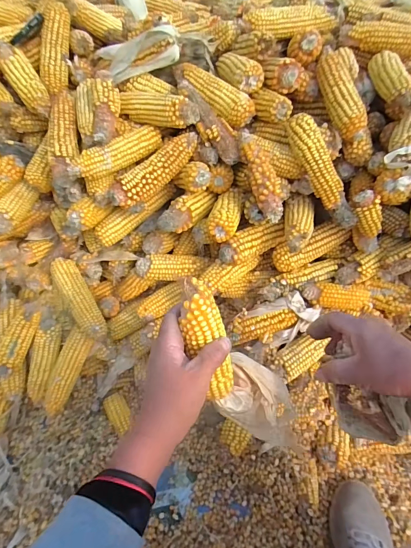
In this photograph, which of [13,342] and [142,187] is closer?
[142,187]

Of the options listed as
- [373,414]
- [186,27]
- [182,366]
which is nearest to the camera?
[182,366]

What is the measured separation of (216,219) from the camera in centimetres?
55.0

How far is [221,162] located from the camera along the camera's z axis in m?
0.591

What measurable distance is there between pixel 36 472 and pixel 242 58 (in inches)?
31.01

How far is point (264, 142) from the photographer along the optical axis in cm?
58.0

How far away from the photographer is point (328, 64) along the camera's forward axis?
562 millimetres

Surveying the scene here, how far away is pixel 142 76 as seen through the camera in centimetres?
60.8

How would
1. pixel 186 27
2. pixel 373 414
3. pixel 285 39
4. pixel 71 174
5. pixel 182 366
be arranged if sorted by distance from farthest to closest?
pixel 186 27
pixel 285 39
pixel 71 174
pixel 373 414
pixel 182 366

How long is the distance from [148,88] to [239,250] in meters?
0.335

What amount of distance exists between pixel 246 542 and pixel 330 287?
45.8 cm

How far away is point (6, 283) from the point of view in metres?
0.714

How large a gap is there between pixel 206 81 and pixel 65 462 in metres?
0.713

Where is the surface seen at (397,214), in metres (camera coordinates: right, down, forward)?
(0.322, -0.100, 0.580)

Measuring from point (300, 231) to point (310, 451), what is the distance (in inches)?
16.15

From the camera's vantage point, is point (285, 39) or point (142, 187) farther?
point (285, 39)

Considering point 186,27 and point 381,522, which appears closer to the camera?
point 381,522

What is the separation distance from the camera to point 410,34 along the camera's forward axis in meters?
0.576

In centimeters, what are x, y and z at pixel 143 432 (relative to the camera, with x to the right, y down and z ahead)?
(-5.3, 13.6, 29.8)

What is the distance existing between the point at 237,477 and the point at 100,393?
311 millimetres

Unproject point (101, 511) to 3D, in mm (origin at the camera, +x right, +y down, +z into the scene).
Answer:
(-78, 179, 261)

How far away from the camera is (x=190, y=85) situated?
591mm

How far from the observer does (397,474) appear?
2.202ft
